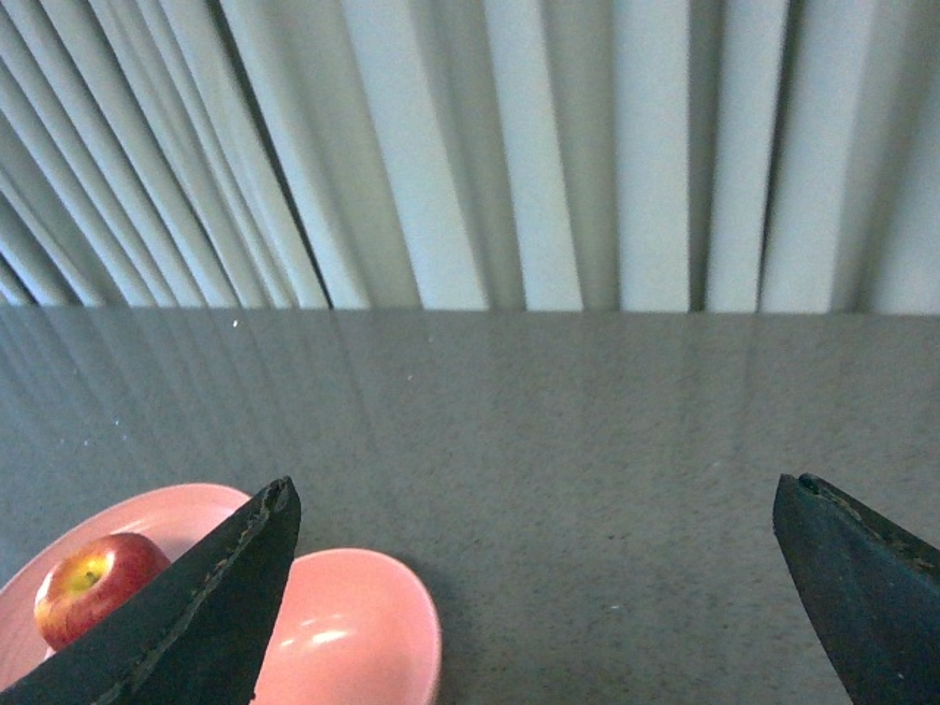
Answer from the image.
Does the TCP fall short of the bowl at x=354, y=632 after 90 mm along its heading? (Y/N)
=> Y.
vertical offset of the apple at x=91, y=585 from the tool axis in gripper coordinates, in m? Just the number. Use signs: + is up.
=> -0.222
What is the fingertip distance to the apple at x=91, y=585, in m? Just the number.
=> 0.360
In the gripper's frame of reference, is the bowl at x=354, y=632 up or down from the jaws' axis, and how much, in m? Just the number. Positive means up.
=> -0.246
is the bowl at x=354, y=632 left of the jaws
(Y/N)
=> Y.
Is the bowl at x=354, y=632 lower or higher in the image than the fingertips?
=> Lower.
